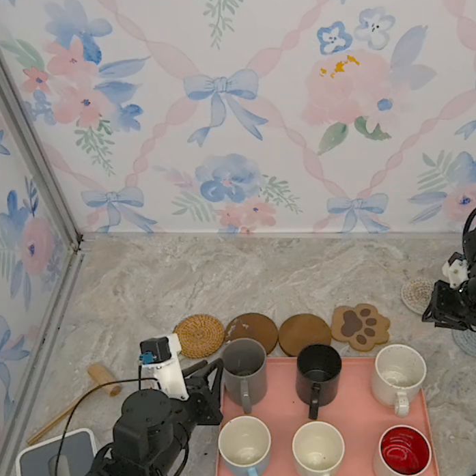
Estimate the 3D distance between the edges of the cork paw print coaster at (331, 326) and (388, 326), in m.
0.12
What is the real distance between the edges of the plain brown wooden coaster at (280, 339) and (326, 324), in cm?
10.3
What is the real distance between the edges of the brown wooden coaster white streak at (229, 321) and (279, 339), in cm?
11.3
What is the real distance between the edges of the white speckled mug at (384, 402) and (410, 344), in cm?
11.3
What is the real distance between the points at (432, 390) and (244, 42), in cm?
73.4
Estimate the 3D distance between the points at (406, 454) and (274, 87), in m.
0.72
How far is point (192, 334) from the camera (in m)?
1.04
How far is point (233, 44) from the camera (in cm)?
91.6
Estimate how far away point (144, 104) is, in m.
1.00
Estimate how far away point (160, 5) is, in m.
0.86
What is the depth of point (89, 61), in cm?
93.3
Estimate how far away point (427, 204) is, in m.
1.20
